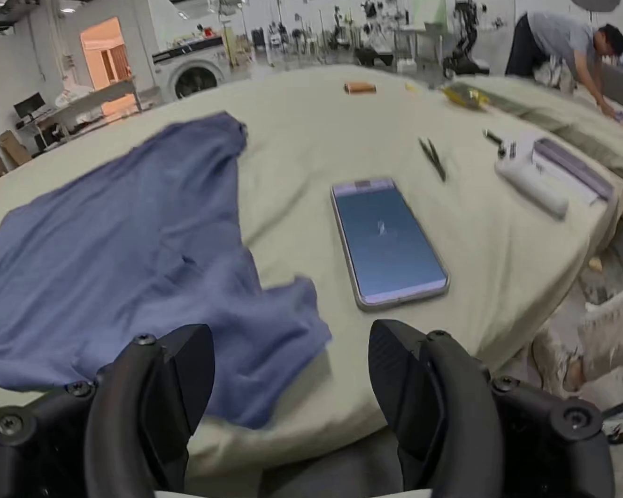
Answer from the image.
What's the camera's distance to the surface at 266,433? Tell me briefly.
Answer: Approximately 5.4 inches.
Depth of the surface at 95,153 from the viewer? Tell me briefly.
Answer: Close to 22.0 inches.
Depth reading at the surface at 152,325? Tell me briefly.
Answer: The camera is 7.2 inches from the surface at 152,325.
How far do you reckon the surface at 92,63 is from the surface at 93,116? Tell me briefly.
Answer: Estimated: 56.8 inches.
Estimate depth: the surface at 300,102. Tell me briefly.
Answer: That's 22.9 inches.
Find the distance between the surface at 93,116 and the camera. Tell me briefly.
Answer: Somewhere near 174.7 inches.
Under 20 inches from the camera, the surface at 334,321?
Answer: yes
